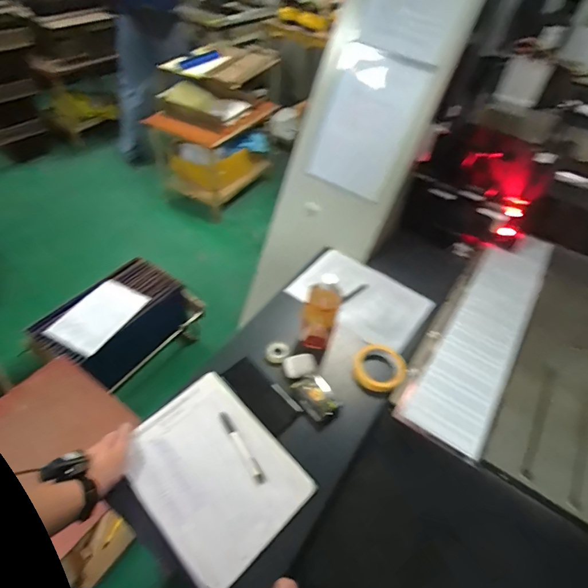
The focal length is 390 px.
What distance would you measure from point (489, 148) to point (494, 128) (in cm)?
5.1

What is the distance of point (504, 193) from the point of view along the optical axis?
105.3 cm

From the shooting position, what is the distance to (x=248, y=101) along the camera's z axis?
2197 millimetres

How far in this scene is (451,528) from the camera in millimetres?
596

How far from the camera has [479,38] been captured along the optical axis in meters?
0.780

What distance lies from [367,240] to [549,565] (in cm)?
70.0

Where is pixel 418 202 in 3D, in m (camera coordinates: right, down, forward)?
(0.345, -0.254, 1.072)

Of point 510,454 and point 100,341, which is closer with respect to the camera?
point 510,454

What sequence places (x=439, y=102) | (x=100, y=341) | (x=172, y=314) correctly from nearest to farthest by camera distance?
1. (x=439, y=102)
2. (x=100, y=341)
3. (x=172, y=314)

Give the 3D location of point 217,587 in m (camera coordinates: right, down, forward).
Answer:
(-0.106, 0.405, 0.533)

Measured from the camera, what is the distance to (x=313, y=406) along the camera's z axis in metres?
0.716

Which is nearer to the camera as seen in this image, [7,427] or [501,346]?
[501,346]

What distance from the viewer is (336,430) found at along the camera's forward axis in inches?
27.58

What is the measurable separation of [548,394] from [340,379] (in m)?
0.427

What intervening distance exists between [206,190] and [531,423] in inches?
80.08

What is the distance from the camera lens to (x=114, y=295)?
4.952 ft

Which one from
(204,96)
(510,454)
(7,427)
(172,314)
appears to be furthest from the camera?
(204,96)

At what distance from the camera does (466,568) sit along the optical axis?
1.850 feet

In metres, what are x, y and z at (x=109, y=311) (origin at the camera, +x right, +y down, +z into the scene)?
(-0.692, 0.066, 1.449)

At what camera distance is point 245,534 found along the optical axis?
1.882 ft

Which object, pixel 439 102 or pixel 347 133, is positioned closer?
pixel 439 102

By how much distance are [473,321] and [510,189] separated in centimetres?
41.4

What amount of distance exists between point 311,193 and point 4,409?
0.963 m
